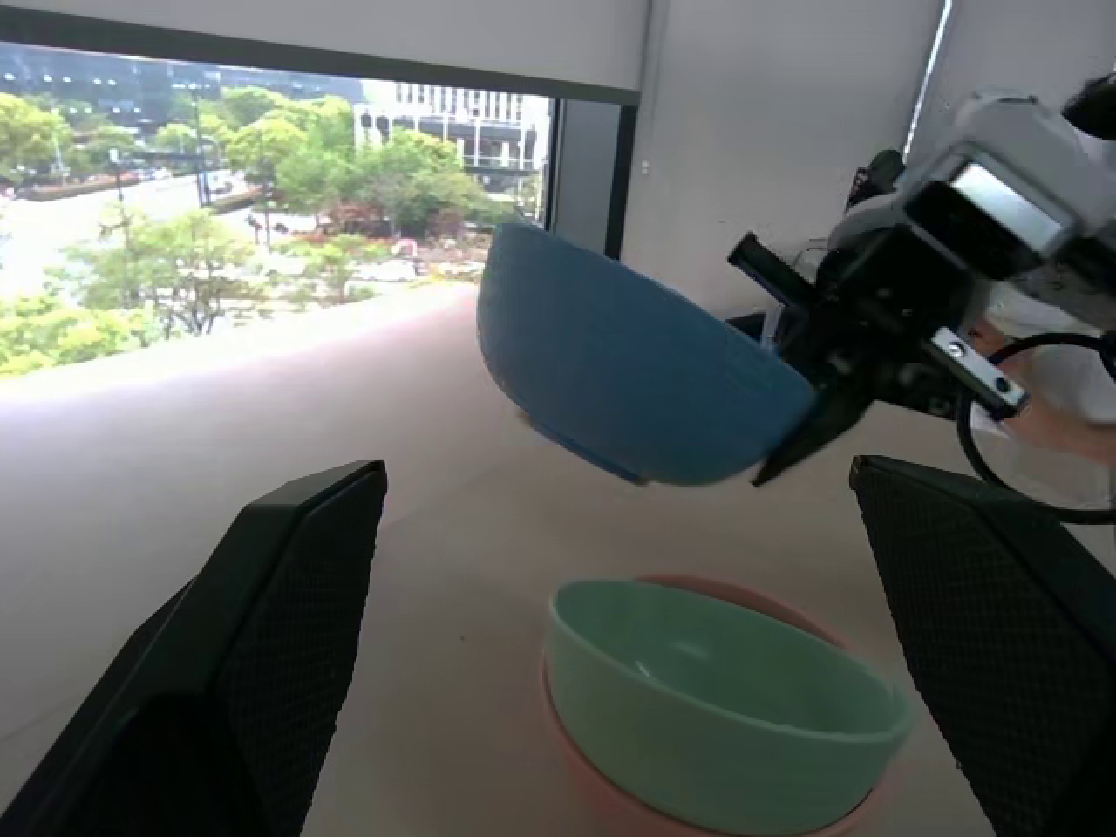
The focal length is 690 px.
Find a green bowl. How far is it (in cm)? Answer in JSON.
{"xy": [729, 719], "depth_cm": 19.7}
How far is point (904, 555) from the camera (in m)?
0.088
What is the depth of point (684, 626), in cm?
31.2
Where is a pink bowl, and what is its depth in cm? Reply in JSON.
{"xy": [618, 809], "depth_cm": 22.2}
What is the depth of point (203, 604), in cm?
6.3
